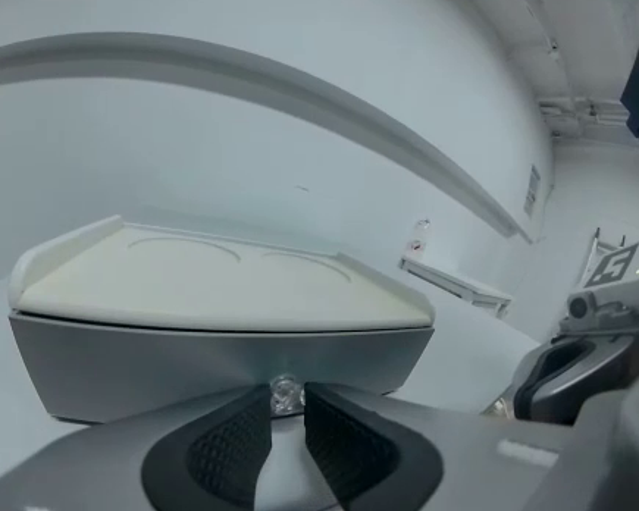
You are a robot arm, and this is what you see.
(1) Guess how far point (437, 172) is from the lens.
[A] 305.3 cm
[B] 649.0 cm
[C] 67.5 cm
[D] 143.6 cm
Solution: [D]
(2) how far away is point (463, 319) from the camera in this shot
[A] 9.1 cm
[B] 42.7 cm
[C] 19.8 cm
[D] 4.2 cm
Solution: [B]
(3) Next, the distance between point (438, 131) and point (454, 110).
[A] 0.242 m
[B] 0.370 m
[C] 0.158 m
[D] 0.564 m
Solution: [A]
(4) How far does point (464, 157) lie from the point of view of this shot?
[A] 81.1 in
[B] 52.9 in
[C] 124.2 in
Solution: [B]
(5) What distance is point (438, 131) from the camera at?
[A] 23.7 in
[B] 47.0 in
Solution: [B]
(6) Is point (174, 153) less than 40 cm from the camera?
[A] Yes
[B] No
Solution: [B]
